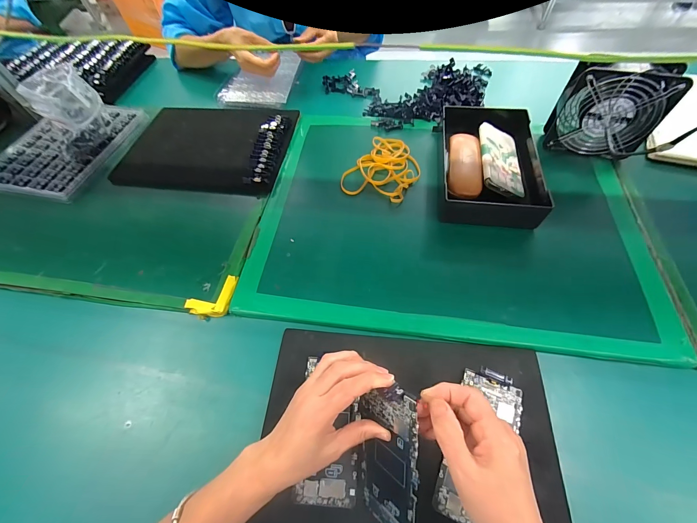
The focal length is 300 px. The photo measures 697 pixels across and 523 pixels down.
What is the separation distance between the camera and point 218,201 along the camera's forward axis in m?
0.586

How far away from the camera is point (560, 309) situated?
0.425 m

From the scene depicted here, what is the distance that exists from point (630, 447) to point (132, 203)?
93.2 centimetres

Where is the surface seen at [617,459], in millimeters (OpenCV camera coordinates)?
(419, 309, 463)

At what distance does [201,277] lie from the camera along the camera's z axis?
47.5cm

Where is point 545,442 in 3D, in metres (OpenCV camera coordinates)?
(0.230, 0.210, 0.346)

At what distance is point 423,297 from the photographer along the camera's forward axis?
0.445 m

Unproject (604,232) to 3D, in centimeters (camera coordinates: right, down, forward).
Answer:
(41.9, -4.8, 48.7)

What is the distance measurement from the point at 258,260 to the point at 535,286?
0.432m

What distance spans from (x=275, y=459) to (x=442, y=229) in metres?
0.398

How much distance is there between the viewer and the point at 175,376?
16.30 inches

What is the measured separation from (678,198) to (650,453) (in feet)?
1.503

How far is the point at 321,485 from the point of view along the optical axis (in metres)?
0.330

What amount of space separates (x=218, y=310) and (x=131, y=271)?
172 mm

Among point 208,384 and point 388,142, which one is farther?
point 388,142

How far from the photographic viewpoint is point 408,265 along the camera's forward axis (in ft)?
1.537

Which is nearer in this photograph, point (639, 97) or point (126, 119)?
point (639, 97)

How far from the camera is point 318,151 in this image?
0.616m

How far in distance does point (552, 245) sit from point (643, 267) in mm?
122

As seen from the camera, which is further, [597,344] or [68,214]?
[68,214]

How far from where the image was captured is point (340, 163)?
23.50 inches

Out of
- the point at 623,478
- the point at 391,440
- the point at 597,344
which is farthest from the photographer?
the point at 623,478

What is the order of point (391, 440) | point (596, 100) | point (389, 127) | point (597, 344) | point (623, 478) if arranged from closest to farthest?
1. point (391, 440)
2. point (597, 344)
3. point (623, 478)
4. point (596, 100)
5. point (389, 127)
